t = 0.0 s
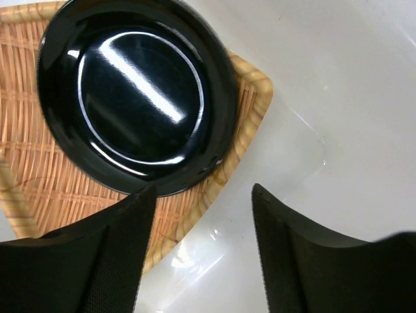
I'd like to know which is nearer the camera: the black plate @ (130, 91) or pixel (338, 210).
Looks like the black plate @ (130, 91).
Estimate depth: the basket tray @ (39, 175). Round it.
Somewhere near 21 cm.
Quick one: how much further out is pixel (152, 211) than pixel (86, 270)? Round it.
By about 7 cm.
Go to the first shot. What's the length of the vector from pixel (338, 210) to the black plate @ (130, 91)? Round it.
Around 21 cm, point to point.
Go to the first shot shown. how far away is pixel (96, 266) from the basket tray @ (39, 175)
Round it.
Roughly 18 cm.
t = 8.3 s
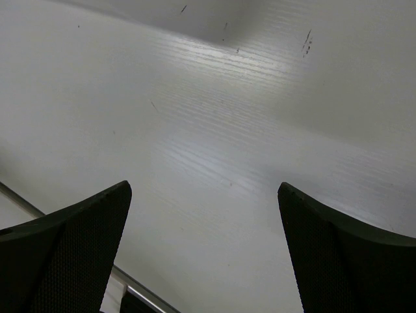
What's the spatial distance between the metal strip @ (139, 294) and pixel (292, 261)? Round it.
Roughly 31 cm in a straight line.
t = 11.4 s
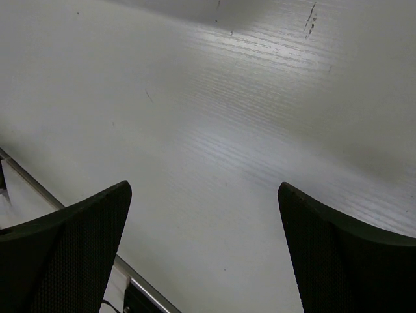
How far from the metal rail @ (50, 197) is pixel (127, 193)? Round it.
About 40 cm.
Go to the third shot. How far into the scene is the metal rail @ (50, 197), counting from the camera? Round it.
Depth: 46 cm.
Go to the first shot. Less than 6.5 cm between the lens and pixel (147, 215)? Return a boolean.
False
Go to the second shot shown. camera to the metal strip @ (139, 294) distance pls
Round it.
It's about 36 cm away.
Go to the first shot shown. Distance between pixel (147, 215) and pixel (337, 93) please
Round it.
Just about 18 cm.
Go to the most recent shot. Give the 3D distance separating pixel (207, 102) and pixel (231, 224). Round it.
Just about 11 cm.
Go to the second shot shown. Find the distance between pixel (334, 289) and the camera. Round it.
It's about 8 cm away.
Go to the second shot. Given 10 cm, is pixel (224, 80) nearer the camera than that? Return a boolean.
False
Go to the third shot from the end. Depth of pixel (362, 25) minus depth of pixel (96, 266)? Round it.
12 cm.
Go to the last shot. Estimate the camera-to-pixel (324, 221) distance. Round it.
It's about 9 cm away.
